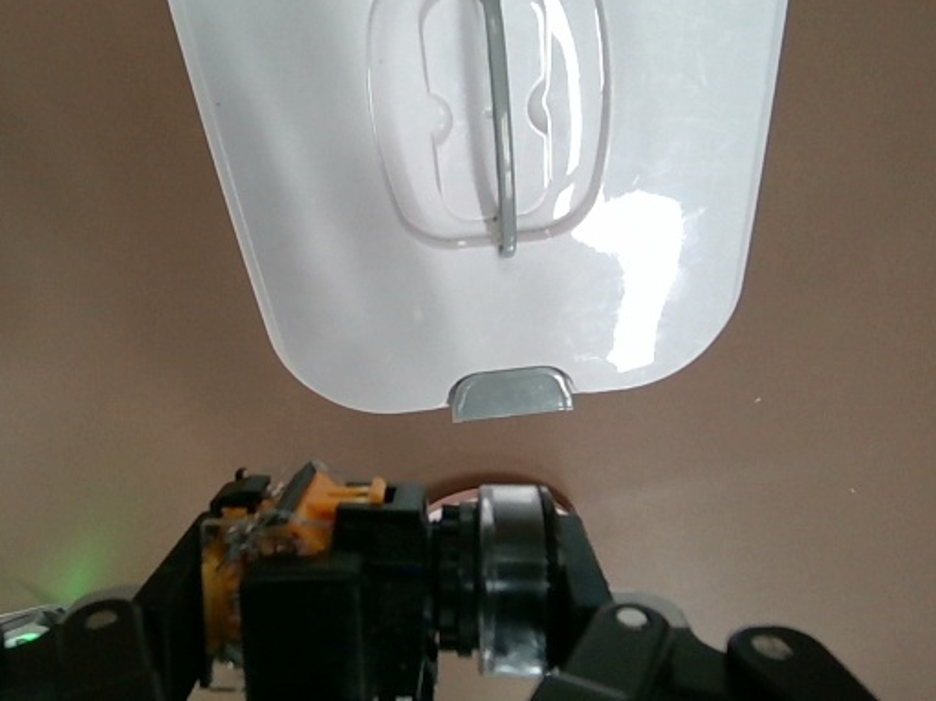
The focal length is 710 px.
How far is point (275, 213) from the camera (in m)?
0.315
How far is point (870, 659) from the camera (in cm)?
81.0
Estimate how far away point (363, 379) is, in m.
0.367
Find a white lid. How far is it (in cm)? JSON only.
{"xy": [330, 17], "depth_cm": 27.0}
